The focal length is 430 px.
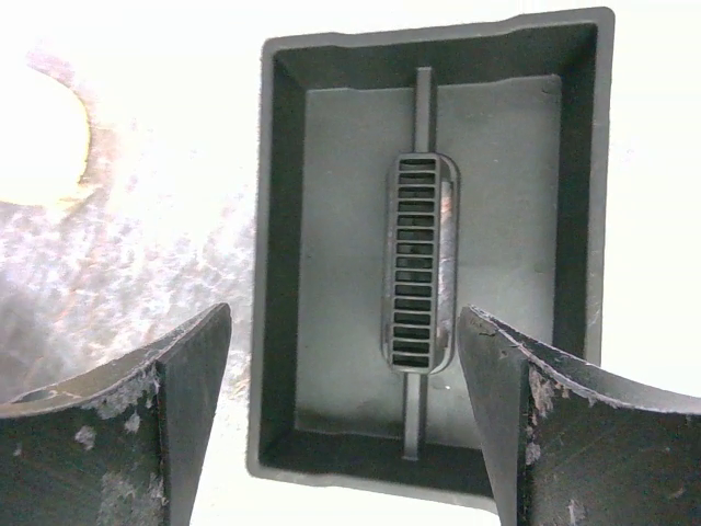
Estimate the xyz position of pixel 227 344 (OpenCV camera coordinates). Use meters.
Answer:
(-0.042, 0.028, 0.149)

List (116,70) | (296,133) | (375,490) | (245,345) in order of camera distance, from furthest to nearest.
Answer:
(116,70) > (245,345) > (296,133) > (375,490)

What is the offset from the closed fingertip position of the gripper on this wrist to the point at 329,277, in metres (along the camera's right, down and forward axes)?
(-0.012, -0.008, 0.159)

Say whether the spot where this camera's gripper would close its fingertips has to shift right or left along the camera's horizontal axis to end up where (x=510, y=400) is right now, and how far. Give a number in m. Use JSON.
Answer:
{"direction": "right", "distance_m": 0.042}

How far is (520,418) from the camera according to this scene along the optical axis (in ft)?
0.322

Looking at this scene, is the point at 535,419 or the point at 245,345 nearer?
the point at 535,419

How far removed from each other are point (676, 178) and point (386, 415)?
239 mm

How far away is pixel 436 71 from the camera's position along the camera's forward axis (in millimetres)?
277

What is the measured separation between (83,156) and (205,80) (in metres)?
0.124

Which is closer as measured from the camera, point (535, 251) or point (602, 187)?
point (602, 187)

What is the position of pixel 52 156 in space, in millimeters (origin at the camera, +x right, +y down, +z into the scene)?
(-232, -85, 332)

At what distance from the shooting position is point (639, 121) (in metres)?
0.265

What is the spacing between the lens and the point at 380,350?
0.299 meters

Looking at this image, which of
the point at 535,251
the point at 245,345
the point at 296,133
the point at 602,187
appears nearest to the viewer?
the point at 602,187

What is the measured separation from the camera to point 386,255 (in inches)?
11.03

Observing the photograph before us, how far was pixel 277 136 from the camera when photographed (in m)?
0.280

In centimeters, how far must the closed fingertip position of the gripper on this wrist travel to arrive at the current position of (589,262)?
15.2

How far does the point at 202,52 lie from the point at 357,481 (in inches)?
13.09

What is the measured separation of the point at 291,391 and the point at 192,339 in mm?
206

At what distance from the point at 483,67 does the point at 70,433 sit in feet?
0.935

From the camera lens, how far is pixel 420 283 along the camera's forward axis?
241 millimetres

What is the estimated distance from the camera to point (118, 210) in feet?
1.162

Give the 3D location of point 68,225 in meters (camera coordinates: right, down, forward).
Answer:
(-0.241, -0.034, 0.366)

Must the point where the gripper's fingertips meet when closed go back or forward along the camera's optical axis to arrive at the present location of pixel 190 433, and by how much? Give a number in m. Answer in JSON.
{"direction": "back", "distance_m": 0.038}

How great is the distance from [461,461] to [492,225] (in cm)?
15.3

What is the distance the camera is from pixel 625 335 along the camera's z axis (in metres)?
0.266

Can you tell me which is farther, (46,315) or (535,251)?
(46,315)
